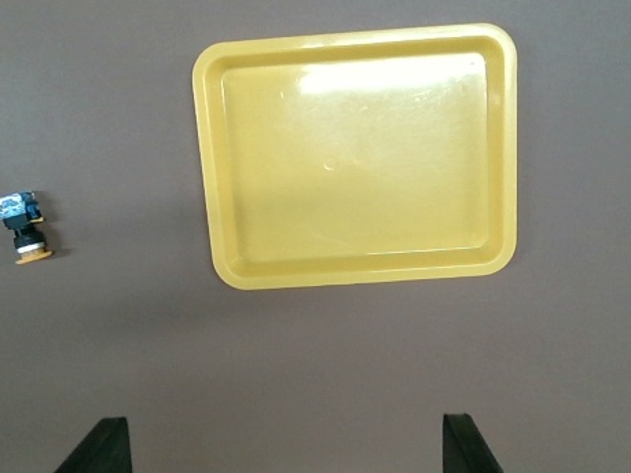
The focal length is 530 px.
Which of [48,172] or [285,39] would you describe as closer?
[285,39]

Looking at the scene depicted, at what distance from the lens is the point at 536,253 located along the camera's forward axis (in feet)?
1.96

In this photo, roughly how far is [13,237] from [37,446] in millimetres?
271

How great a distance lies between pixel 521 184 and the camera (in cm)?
58.2

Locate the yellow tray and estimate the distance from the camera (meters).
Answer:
(362, 260), 0.603 meters

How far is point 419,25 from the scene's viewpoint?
551mm

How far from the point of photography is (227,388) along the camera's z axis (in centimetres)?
64.8

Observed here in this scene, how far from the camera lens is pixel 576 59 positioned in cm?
55.2

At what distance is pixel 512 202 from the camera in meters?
0.57

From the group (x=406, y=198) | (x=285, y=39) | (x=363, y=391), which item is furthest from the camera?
(x=363, y=391)

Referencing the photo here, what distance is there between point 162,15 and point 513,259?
0.47 m

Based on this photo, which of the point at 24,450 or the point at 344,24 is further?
the point at 24,450

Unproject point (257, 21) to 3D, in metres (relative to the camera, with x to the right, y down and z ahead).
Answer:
(-0.061, -0.227, 0.557)

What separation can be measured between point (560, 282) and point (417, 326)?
170mm

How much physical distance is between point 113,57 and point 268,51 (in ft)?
0.57

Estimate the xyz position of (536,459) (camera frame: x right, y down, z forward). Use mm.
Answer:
(273, 276, 651)

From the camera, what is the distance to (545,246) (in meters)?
0.60

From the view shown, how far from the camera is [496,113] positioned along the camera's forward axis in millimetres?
557
